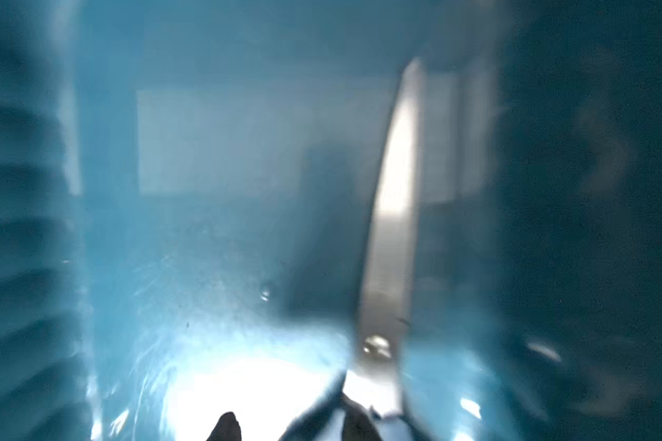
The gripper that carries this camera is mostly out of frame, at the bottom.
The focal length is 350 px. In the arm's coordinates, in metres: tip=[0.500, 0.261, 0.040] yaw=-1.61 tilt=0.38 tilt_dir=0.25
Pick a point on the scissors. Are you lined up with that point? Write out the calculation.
Scissors: pixel (372, 383)
Going straight down, the gripper lands at: (307, 385)
Gap right in the image ≈ 0.022 m
Gap up in the image ≈ 0.002 m
Image right, in the arm's axes = (cos(yaw), sin(yaw)) = (cos(-1.61), sin(-1.61)) = (-0.039, -0.999)
Image up, in the arm's axes = (-sin(yaw), cos(yaw)) = (0.999, -0.039)
Move = gap right × image right + gap up × image up = 0.022 × (-0.039, -0.999) + 0.002 × (0.999, -0.039) = (0.001, -0.022) m
Target = tip + move = (0.500, 0.261) + (0.001, -0.022) = (0.501, 0.239) m
Distance to move = √(0.001² + (-0.022)²) = 0.022 m
Lined up (within 0.02 m)? 0.022 ≥ 0.02, so no
